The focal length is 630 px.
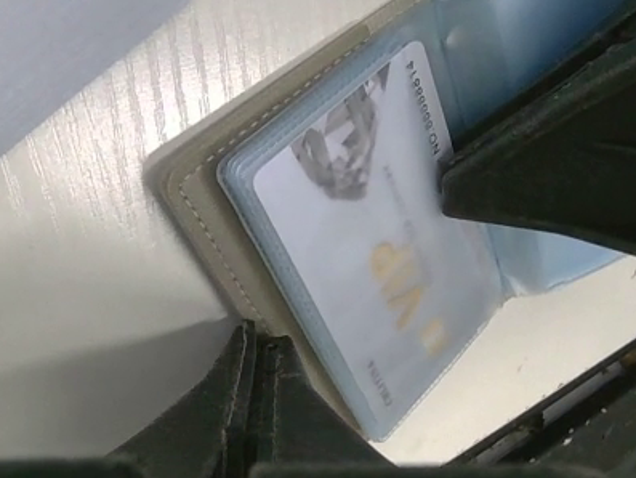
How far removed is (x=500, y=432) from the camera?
236 mm

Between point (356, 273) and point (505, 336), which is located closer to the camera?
point (356, 273)

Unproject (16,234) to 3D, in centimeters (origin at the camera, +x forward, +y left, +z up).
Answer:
(11.3, 5.5, 0.1)

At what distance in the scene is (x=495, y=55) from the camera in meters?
0.146

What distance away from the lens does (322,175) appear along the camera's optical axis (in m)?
0.136

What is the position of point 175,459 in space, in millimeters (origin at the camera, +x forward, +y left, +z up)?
(75, 17, -27)

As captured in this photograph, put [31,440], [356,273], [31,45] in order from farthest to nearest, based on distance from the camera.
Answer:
[356,273], [31,440], [31,45]

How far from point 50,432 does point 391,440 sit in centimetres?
10.7

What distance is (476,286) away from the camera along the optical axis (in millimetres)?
180

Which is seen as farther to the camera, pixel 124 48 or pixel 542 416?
pixel 542 416

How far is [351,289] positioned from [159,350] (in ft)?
0.153

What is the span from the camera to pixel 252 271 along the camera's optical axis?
140mm

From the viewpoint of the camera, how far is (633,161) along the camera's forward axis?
0.133 metres

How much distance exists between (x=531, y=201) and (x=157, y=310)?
8.9cm

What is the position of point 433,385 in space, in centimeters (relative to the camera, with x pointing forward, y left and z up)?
(18.1, -3.3, -4.3)

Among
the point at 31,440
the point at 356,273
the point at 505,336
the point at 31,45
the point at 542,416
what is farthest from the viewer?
the point at 542,416

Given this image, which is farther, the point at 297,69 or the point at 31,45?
the point at 297,69

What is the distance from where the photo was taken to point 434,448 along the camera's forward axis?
0.691 feet

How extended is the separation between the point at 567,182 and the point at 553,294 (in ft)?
0.291

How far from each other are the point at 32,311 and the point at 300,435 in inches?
2.53

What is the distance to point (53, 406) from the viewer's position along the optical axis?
127 mm

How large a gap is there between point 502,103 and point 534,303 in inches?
3.46

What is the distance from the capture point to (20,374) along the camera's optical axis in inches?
4.75
